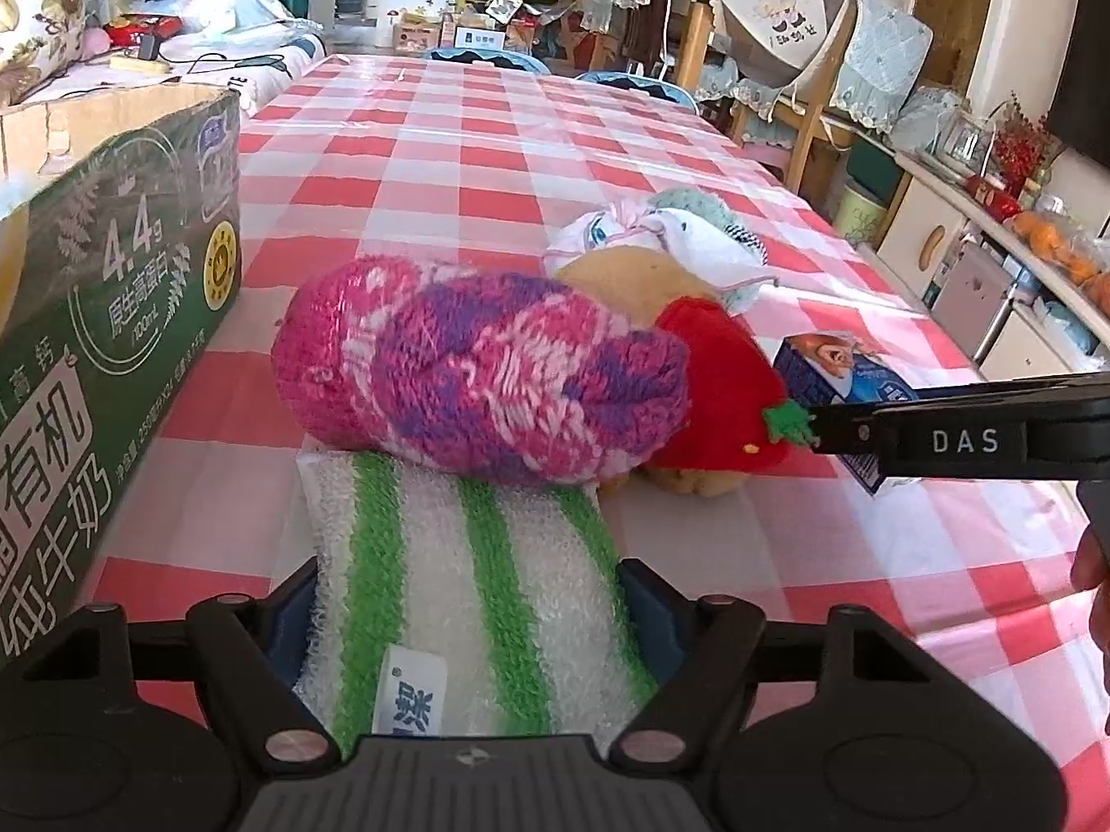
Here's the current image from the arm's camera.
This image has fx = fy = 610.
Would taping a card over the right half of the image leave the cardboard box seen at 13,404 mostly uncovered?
yes

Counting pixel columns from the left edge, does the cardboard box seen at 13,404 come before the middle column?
yes

